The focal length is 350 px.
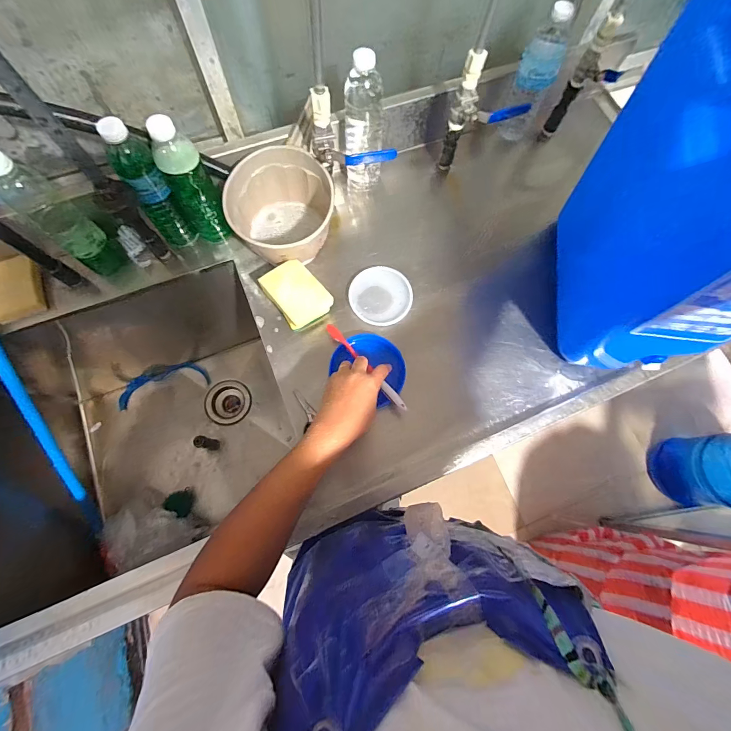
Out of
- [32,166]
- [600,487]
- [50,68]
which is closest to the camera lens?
[50,68]

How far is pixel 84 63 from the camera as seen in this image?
512 mm

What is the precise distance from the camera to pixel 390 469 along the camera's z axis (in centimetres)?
54.9

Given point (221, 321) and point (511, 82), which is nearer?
point (511, 82)

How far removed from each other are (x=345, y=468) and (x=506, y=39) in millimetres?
863

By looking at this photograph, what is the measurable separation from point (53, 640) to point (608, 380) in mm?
914

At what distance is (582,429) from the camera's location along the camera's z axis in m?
1.548

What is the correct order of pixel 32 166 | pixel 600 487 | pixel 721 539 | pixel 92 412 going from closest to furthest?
pixel 32 166 < pixel 92 412 < pixel 721 539 < pixel 600 487

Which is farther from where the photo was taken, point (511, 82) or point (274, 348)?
point (511, 82)

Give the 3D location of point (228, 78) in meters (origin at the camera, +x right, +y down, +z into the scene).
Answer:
(-0.223, -0.468, 0.569)

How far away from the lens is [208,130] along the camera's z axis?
0.659m

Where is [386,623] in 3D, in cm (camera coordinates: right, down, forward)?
(1.4, 17.4, 23.5)

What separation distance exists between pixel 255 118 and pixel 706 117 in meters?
0.648

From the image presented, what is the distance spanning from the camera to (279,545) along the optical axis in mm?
381

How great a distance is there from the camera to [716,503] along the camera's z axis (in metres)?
1.225

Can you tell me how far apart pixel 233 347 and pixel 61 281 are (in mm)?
397

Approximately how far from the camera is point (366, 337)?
577mm

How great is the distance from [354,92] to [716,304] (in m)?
0.554

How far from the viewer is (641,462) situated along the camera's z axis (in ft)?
4.736

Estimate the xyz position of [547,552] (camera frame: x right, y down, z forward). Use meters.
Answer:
(0.610, 0.627, 1.167)

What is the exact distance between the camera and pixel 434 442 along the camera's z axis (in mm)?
561

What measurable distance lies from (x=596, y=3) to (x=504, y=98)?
0.737 ft

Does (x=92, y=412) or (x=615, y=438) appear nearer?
(x=92, y=412)
